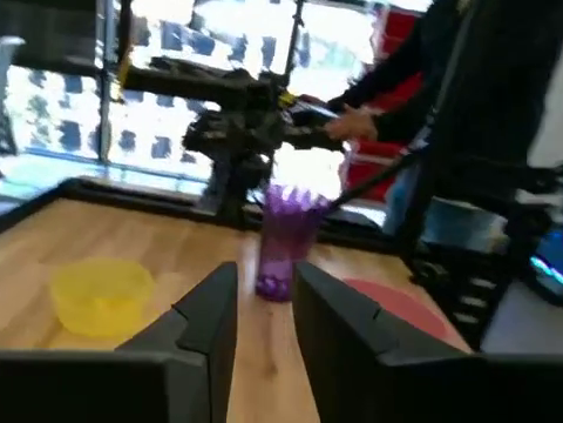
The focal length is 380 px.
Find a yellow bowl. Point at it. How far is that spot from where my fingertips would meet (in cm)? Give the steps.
Where the fingertips would meet: at (265, 282), depth: about 11.0 cm
Yellow bowl: at (100, 287), depth: about 47.2 cm
Ahead = object depth - fingertip depth = 47.2 - 11.0 = 36.2 cm
Right of the fingertips: about -17.1 cm
Down from the fingertips: about 7.0 cm
Total distance = sqrt(ahead^2 + right^2 + down^2) = sqrt(36.2^2 + (-17.1)^2 + 7.0^2) = 40.6 cm
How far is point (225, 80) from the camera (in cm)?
107.4
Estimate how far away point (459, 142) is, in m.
0.75
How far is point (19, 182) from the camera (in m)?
2.84
